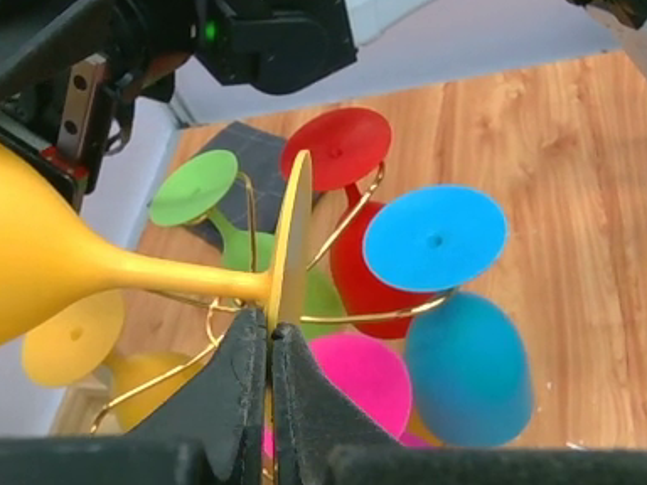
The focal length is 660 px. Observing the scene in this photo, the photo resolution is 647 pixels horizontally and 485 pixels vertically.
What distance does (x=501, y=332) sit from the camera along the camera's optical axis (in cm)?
40.8

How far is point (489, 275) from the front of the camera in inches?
29.09

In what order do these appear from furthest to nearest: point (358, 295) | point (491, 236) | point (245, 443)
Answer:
point (358, 295) → point (491, 236) → point (245, 443)

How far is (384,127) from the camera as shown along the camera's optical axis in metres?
0.422

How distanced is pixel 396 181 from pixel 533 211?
18.3 centimetres

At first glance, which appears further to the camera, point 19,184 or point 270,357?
point 19,184

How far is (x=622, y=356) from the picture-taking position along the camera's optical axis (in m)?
0.634

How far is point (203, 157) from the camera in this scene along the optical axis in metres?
0.494

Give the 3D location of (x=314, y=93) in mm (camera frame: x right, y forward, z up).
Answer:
(-17, 1097, 247)

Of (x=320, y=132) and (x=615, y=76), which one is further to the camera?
(x=615, y=76)

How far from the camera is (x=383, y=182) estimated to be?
34.65 inches

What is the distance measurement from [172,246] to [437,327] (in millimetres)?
605

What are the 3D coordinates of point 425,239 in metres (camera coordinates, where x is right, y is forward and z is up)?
(0.054, 0.359, 0.001)

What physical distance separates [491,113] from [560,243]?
238mm

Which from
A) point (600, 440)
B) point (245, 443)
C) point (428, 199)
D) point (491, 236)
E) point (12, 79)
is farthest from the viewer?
point (600, 440)

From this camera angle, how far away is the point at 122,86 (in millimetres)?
277

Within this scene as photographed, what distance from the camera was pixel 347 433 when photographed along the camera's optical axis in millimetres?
84

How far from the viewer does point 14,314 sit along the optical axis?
0.564 feet

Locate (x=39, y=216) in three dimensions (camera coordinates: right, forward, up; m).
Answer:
(-0.077, 0.172, 0.007)

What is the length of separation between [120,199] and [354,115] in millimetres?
652

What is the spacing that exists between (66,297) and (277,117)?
90.1 cm

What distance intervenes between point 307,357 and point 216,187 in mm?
354

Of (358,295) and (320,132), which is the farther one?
(358,295)
